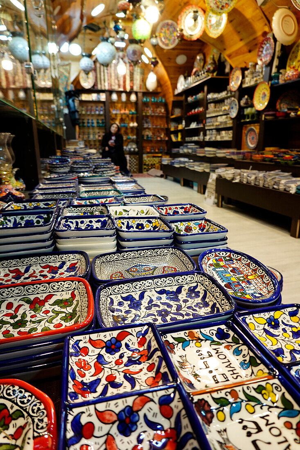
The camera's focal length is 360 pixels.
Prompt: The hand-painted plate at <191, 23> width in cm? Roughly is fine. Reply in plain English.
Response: The span of the hand-painted plate at <191, 23> from edge to edge is 25 cm.

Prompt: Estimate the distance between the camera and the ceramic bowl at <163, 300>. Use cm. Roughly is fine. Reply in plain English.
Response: The ceramic bowl at <163, 300> is at a depth of 60 cm.

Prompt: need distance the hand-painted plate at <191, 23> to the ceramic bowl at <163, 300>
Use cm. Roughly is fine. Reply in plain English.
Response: A straight line from the hand-painted plate at <191, 23> to the ceramic bowl at <163, 300> would be 241 cm long.

